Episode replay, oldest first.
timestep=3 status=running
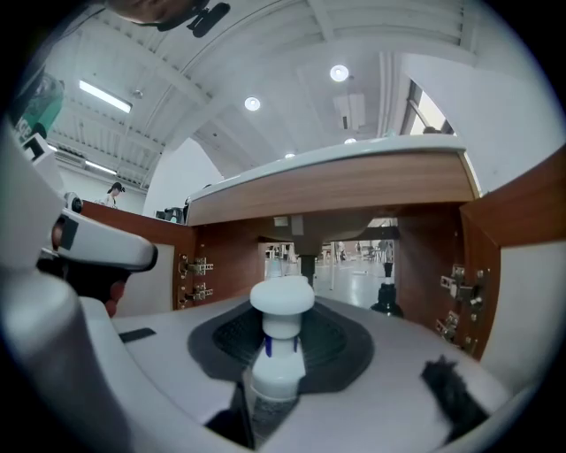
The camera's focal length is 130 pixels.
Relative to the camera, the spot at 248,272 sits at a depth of 51.6 cm.
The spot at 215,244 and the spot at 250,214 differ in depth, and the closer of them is the spot at 250,214.
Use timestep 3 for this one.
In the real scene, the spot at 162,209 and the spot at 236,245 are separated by 336.4 cm, point to point.
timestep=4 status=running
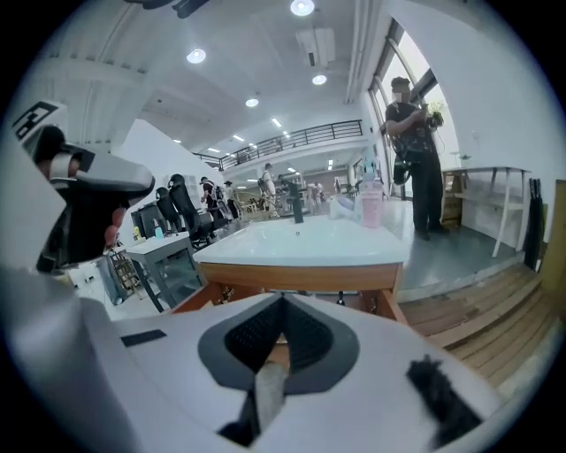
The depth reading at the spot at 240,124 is 565.3 cm.
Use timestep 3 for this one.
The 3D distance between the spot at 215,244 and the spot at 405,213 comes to 57.8 cm.
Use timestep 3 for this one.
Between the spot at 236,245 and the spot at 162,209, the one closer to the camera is the spot at 236,245.
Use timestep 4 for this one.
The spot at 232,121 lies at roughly 547.7 cm from the camera.
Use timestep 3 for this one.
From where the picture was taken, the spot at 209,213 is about 26.5 cm away.
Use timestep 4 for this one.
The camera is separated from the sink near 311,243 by 34.3 cm.
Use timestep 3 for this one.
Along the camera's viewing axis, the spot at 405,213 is 30.6 cm out.
